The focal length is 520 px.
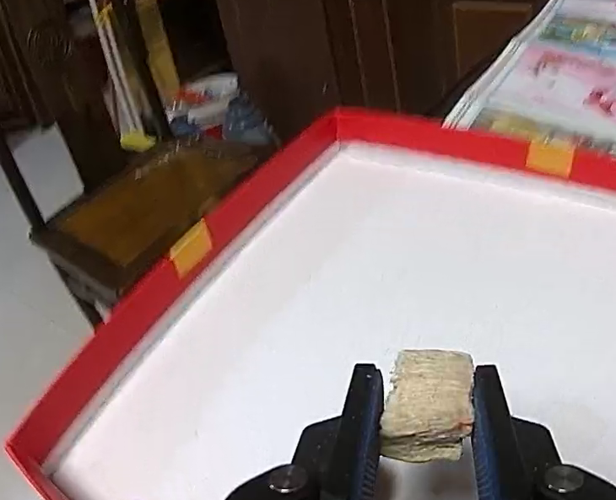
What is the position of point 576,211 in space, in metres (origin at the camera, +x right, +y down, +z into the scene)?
(0.138, -0.020, 0.243)

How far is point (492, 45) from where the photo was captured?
1.297m

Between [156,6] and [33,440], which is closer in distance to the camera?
[33,440]

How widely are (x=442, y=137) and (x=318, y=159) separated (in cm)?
7.5

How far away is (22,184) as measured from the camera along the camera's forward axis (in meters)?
0.909

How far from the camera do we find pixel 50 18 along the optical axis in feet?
2.899

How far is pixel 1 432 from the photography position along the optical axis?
3.970 feet

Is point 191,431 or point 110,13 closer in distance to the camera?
point 191,431

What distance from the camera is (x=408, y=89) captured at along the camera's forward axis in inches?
59.80

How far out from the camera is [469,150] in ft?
0.911

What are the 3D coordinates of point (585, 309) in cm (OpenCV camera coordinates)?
(11.5, 2.6, 19.5)

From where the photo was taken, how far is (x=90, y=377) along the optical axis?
0.200 metres

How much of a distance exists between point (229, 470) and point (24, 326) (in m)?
1.671

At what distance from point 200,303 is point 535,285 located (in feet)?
0.504

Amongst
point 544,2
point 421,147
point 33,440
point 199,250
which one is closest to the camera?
point 33,440

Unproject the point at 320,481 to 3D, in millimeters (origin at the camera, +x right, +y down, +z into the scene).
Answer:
(1, 38, 81)

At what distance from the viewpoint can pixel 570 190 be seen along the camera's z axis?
9.92 inches

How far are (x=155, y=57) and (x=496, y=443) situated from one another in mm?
2164

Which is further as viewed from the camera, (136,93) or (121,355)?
(136,93)

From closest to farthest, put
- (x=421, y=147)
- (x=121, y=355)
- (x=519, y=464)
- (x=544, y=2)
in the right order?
(x=519, y=464) < (x=121, y=355) < (x=421, y=147) < (x=544, y=2)

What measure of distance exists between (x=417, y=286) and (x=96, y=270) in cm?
70.5

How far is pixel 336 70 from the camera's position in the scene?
1.462 meters

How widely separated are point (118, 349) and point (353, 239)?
0.410 feet
